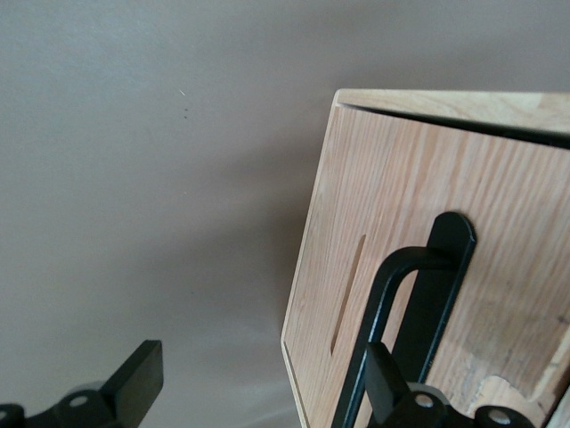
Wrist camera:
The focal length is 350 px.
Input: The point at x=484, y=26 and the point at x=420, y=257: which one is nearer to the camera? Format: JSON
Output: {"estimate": "point at x=420, y=257"}
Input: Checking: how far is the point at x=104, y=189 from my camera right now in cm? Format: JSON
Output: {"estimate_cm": 35.4}
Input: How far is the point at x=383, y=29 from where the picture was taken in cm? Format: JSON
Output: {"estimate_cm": 36.0}
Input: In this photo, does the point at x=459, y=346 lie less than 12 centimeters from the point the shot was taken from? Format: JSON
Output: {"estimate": false}
